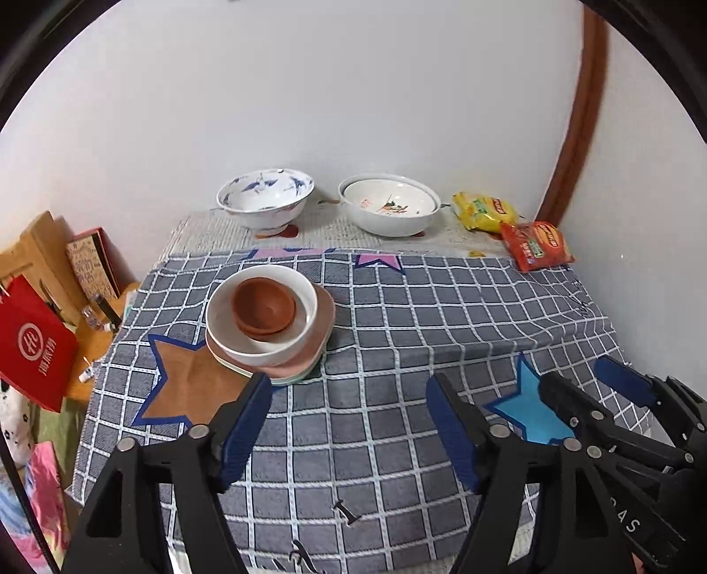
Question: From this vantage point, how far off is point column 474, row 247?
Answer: 50.0 cm

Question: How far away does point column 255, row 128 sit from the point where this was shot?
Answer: 43.5 cm

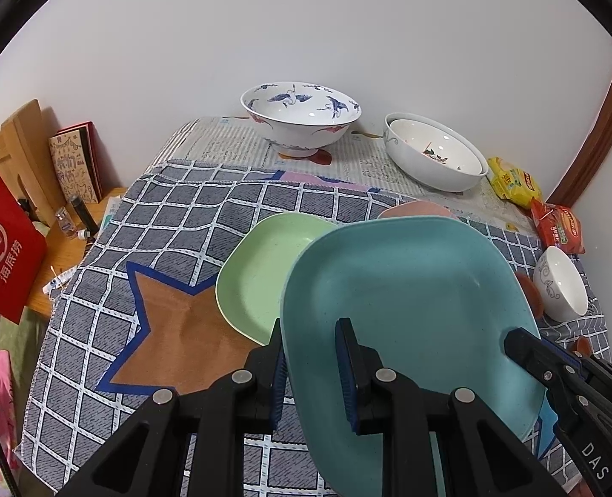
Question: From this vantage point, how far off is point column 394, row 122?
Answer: 40.5 cm

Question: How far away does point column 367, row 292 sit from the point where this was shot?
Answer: 13.8 cm

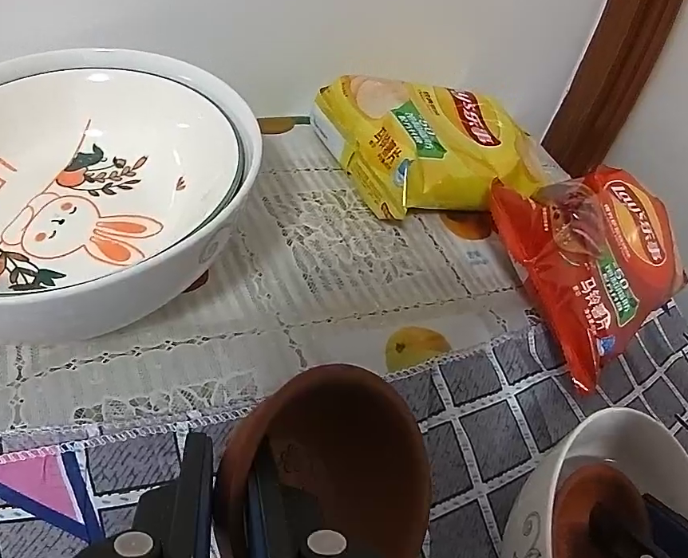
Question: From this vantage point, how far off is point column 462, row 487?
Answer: 20.5 cm

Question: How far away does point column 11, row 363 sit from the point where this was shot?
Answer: 17.8 cm

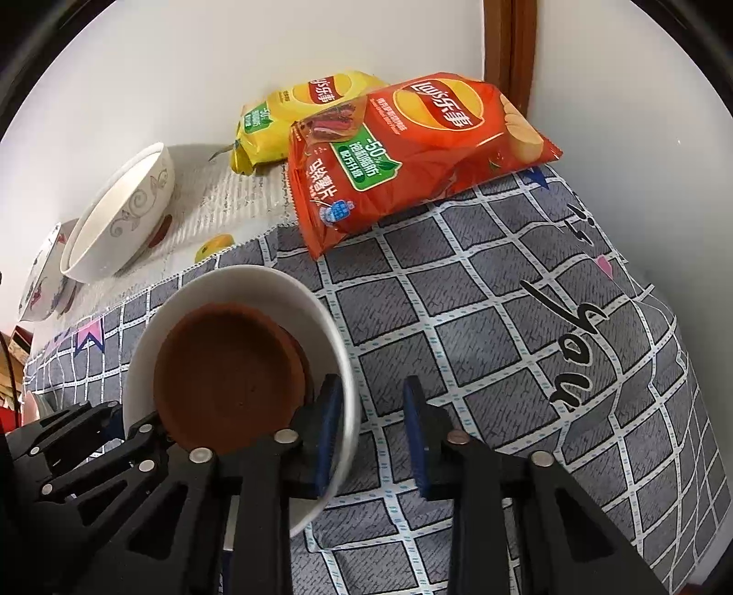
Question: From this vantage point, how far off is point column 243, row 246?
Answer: 19.1 cm

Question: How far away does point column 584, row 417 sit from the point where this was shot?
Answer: 10.1 cm

